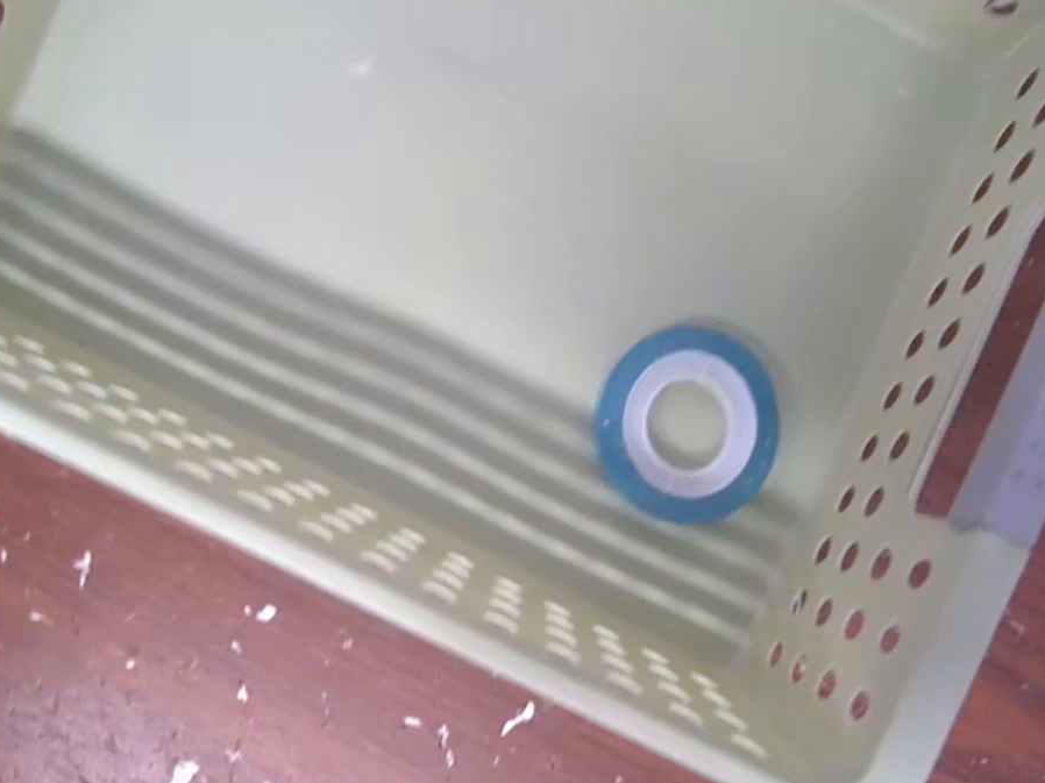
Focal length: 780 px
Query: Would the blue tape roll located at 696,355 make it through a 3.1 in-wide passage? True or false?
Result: True
